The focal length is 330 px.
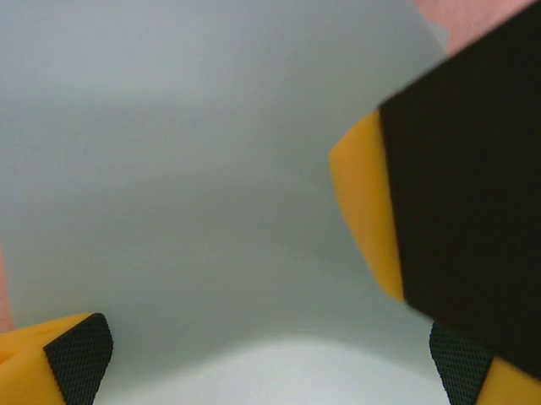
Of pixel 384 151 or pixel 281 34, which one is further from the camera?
pixel 281 34

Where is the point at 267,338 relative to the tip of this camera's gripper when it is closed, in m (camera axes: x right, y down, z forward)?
(0.000, 0.011, 0.020)

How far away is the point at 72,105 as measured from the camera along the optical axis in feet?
0.29

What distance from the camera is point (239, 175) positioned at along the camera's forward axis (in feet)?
0.35

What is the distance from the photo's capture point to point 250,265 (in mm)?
110

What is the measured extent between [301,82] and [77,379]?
10.9 cm

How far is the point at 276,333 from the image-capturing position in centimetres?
11.4

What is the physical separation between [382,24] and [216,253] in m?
0.11

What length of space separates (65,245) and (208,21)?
0.259ft

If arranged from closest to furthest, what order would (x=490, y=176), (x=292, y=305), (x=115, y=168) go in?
1. (x=490, y=176)
2. (x=115, y=168)
3. (x=292, y=305)

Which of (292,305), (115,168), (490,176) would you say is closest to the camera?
(490,176)

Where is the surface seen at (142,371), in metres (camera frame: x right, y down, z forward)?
(-0.037, 0.050, 0.098)

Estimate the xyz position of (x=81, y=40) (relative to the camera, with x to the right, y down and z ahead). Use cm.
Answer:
(-5.1, -4.5, 9.0)

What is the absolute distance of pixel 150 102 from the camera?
9.7 cm

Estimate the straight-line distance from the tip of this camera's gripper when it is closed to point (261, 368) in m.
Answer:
0.03

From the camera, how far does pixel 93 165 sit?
9.2 cm

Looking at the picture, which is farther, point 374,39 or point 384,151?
point 374,39

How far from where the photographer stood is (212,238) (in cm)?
10.5

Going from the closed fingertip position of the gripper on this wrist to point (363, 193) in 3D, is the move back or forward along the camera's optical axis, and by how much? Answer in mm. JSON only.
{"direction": "back", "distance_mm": 26}

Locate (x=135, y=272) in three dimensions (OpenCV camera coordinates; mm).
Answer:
(-38, 20, 97)

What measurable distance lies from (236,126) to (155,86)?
0.088ft

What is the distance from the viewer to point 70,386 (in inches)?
2.98

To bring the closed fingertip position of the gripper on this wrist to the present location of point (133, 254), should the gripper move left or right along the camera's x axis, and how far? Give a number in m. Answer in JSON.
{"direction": "left", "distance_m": 0.039}

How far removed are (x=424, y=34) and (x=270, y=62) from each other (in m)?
0.07

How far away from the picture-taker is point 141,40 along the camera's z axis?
0.10 metres

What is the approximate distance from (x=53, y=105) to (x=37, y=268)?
4.4 cm
